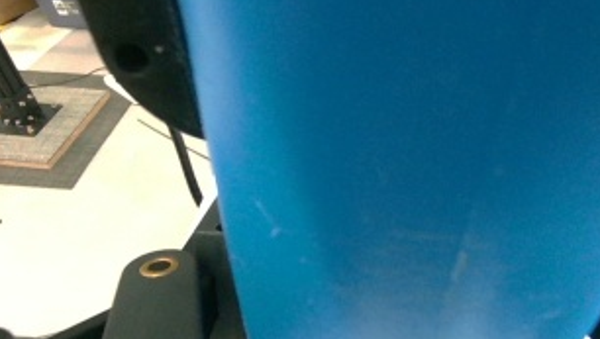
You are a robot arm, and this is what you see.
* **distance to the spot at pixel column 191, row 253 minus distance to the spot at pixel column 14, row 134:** -1.7m
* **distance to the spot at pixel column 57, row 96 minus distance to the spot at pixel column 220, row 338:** 1.8m
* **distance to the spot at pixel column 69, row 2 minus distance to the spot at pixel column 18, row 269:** 1.1m
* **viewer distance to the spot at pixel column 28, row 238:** 1.4m
